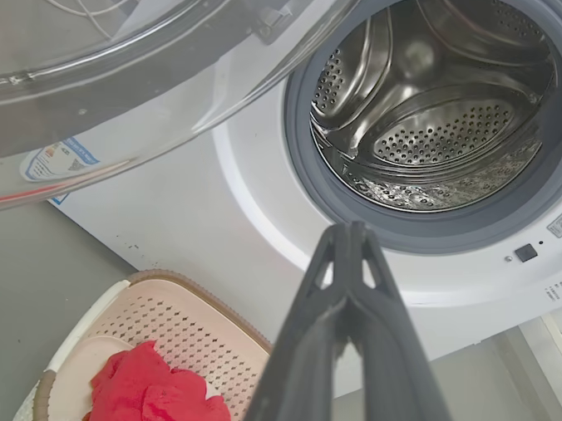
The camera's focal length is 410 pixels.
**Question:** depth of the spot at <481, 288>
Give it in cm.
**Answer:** The depth is 52.5 centimetres.

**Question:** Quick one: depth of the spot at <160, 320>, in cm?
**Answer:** Around 57.7 centimetres.

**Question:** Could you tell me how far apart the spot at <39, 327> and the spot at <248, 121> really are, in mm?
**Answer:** Looks like 364 millimetres.

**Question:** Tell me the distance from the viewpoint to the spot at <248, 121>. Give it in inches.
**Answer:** It's 19.1 inches away.

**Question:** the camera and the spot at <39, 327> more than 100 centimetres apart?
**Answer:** no

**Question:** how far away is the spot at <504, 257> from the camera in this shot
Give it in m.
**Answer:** It's about 0.495 metres away.

